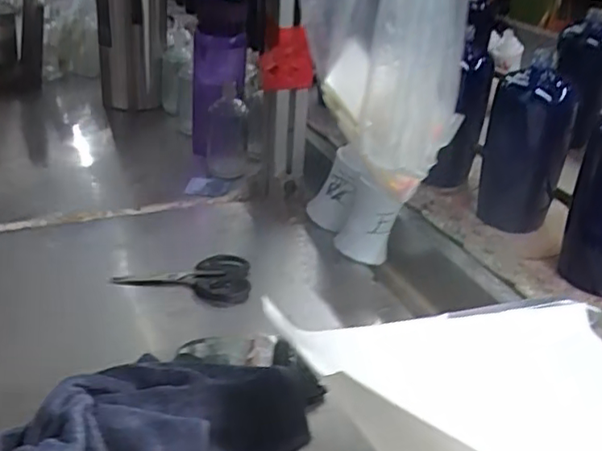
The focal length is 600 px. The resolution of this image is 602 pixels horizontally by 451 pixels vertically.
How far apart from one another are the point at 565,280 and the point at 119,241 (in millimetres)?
457

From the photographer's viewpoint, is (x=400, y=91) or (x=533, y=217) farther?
(x=533, y=217)

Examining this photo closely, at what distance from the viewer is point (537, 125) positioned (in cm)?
64.7

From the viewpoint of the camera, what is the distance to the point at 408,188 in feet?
1.50

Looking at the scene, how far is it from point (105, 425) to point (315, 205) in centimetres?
40.4

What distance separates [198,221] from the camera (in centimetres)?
69.5

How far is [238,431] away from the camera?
0.41 metres

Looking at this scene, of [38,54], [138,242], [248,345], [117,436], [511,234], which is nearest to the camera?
[117,436]

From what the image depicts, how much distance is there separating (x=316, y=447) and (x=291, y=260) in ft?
0.83

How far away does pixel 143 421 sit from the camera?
38.0 cm

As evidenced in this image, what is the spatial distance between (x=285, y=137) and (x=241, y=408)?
379 millimetres

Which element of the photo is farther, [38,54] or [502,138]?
[38,54]

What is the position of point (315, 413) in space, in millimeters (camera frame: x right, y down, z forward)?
(11, 145, 464)

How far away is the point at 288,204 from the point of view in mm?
743

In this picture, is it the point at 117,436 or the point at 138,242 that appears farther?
the point at 138,242

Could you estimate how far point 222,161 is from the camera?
0.80 m

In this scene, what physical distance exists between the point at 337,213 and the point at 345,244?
0.06 metres

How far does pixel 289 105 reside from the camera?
2.228ft

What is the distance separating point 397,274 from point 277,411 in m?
0.28

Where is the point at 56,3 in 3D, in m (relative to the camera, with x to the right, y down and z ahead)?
(-0.475, -0.431, 1.172)

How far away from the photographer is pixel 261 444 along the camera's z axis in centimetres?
41.6

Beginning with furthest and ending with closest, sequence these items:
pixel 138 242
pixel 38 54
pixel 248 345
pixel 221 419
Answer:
pixel 38 54, pixel 138 242, pixel 248 345, pixel 221 419

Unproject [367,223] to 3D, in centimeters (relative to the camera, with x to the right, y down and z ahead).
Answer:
(7.2, -0.2, 65.3)
